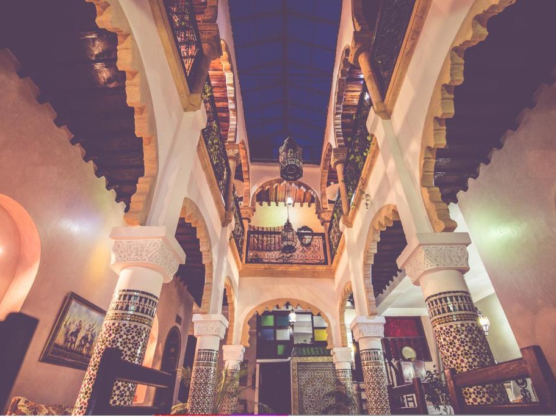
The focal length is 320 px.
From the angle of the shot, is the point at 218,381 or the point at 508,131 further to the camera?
the point at 218,381

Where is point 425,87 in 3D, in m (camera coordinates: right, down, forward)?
(1.66, -1.36, 3.57)

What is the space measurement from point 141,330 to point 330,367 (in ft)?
28.0

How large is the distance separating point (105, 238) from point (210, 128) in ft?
9.37

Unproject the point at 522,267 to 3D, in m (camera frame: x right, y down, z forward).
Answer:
(3.62, 0.87, 4.69)

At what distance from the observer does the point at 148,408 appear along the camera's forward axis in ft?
5.64

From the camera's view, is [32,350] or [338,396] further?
[338,396]

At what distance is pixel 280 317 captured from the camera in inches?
519

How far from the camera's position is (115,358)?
1309 mm

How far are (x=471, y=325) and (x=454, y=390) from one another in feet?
4.40

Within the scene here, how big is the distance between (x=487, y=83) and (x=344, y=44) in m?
4.09

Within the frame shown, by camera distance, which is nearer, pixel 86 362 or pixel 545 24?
pixel 545 24

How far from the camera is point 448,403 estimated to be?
5.91 m

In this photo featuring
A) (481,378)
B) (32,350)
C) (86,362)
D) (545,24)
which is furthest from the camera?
(86,362)

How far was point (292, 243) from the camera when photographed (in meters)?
7.94

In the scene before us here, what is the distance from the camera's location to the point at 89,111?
4.66m

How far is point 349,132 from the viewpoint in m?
9.54

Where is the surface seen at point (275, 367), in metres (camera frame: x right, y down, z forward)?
(-0.09, 5.91, 11.84)

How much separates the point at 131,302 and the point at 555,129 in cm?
541

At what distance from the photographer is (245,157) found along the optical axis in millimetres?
10273

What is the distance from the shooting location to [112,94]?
4.46 meters

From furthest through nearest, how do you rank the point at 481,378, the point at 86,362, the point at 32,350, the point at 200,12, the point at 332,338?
the point at 332,338
the point at 200,12
the point at 86,362
the point at 32,350
the point at 481,378

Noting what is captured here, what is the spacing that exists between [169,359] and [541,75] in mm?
10220
